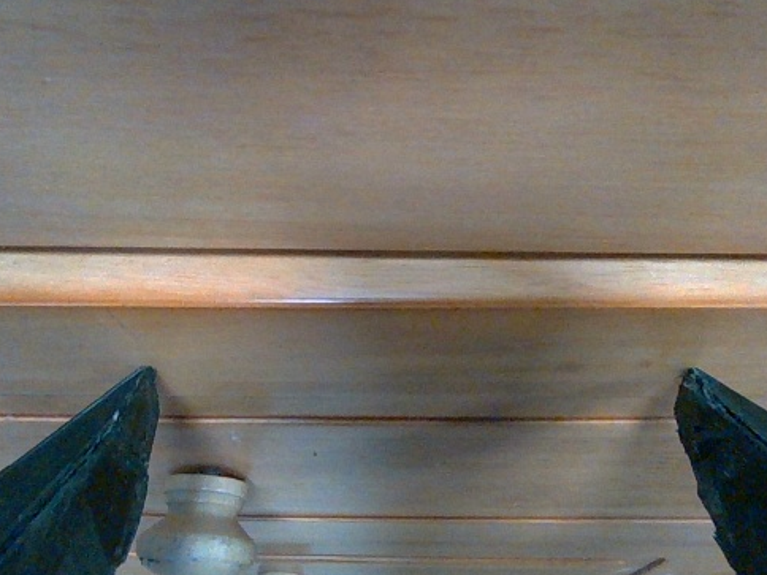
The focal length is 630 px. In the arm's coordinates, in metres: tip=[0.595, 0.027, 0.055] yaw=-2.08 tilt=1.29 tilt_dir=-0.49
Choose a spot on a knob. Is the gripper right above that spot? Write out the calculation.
Knob: pixel (200, 531)
Going straight down, the gripper lands at: (405, 380)
Gap right in the image ≈ -0.039 m
Gap up in the image ≈ -0.010 m
Image right, in the arm's axes = (cos(yaw), sin(yaw)) = (cos(-2.08), sin(-2.08)) = (-0.487, -0.873)
Image up, in the arm's axes = (-sin(yaw), cos(yaw)) = (0.873, -0.487)
Move = gap right × image right + gap up × image up = -0.039 × (-0.487, -0.873) + (-0.010) × (0.873, -0.487) = (0.010, 0.039) m
Target = tip + move = (0.595, 0.027) + (0.010, 0.039) = (0.605, 0.066) m
Length of the move = √(0.010² + 0.039²) = 0.040 m
Lined up (within 0.02 m)? 0.040 ≥ 0.02, so no
